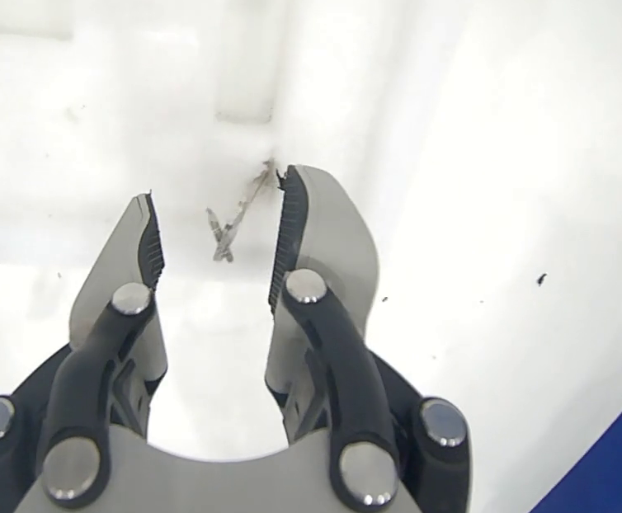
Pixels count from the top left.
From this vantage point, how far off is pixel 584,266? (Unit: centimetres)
25.5 cm
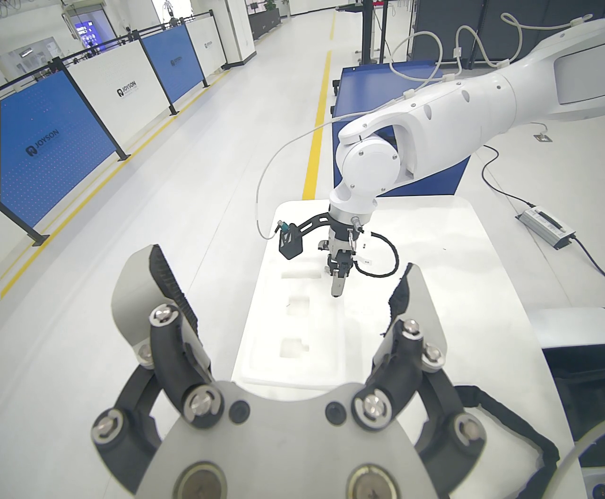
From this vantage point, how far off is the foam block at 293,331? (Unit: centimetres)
46.6 cm
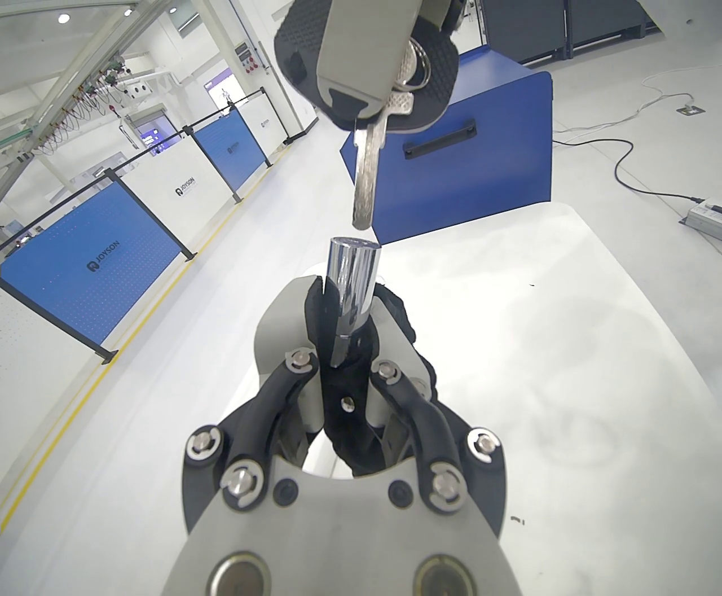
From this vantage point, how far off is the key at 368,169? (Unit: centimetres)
9.3 cm
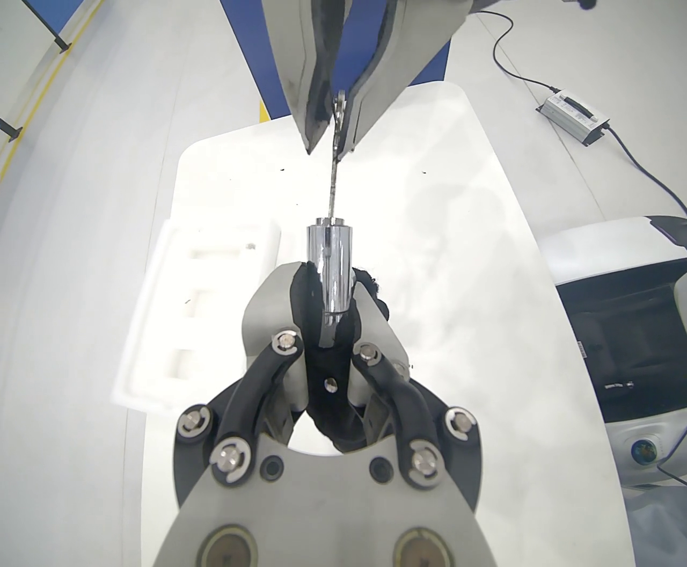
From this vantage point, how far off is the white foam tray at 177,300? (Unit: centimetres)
39.3 cm
